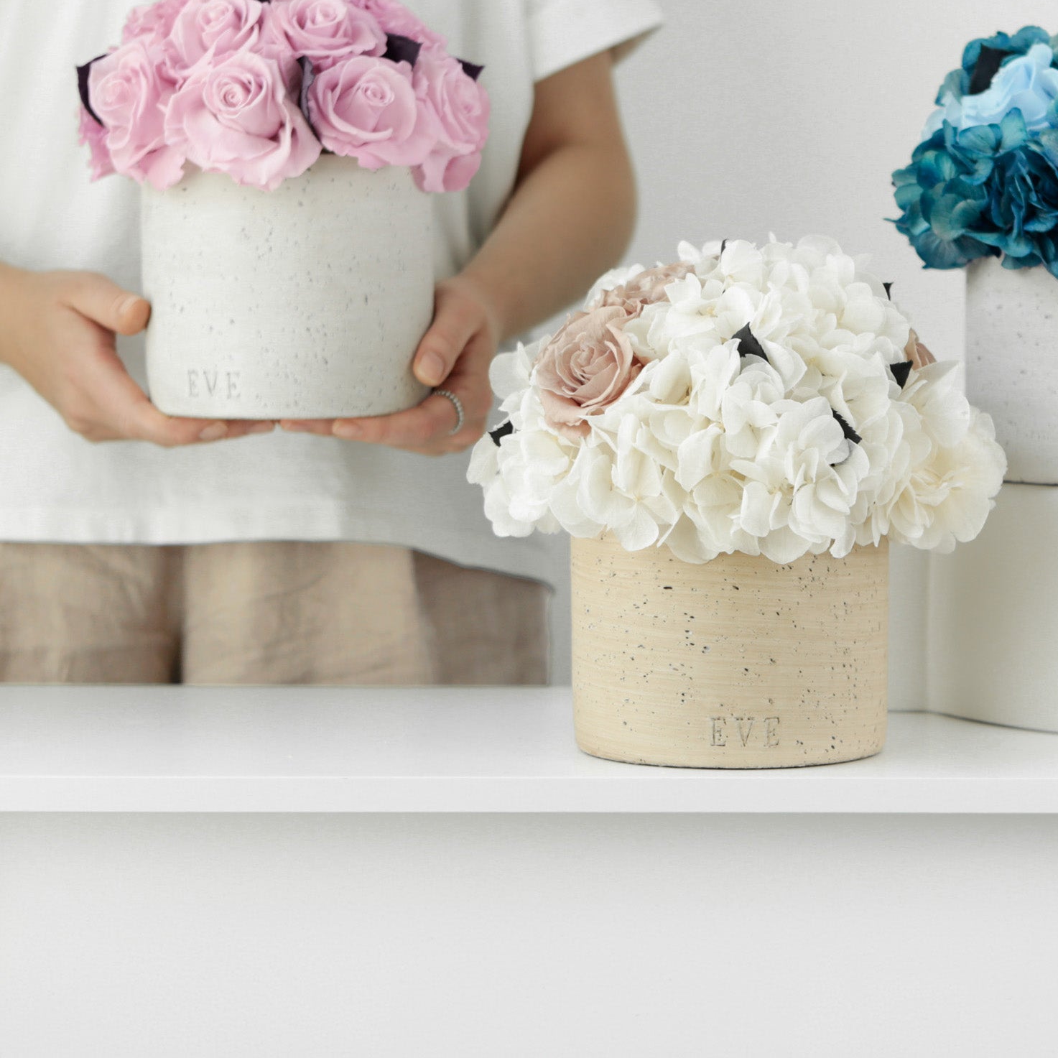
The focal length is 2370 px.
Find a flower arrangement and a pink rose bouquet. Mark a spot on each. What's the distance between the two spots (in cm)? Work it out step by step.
Flower arrangement: pixel (739, 415), depth ≈ 94.8 cm
Pink rose bouquet: pixel (280, 85), depth ≈ 106.1 cm
Gap in the image plane ≈ 25.0 cm
Depth gap = 106.1 - 94.8 = 11.3 cm
Distance = √(gap in the image plane² + depth gap²) = √(25.0² + 11.3²) = 27.4 cm
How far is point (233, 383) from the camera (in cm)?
112.5
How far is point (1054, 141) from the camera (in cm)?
103.8
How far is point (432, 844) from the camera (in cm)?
98.2
